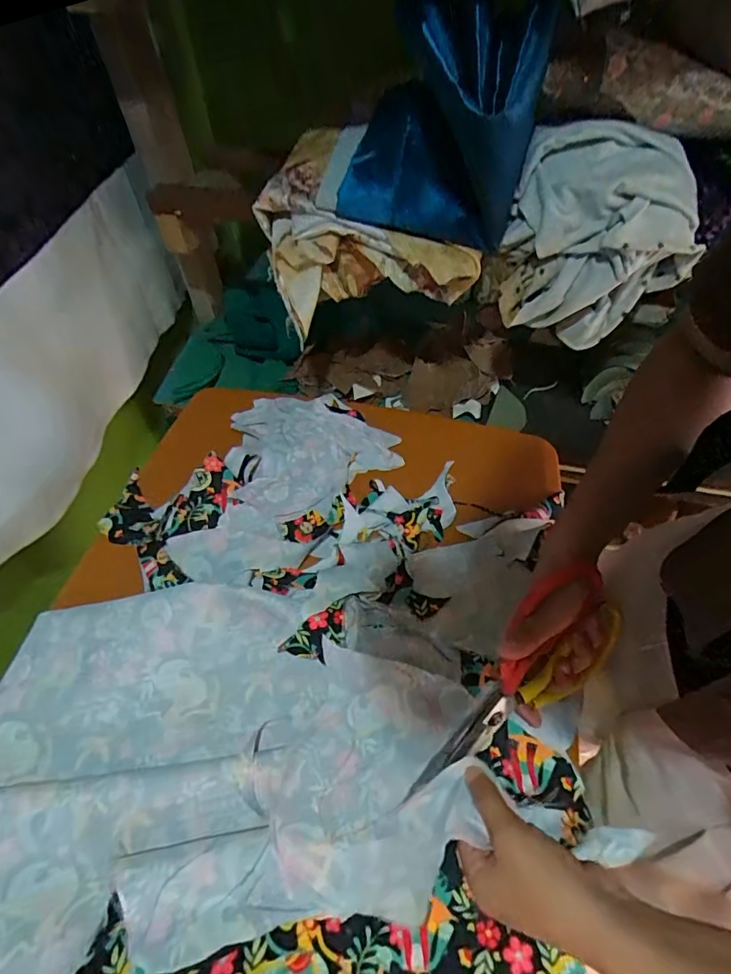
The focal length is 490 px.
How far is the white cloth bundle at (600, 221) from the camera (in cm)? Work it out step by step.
Edges: (589, 120), (589, 349)
True size ≈ 24.6 cm
Size in the image = 349 - 120 = 229 px
Depth = focal length × true size / size in the image = 490 × 24.6 / 229 = 52.6 cm
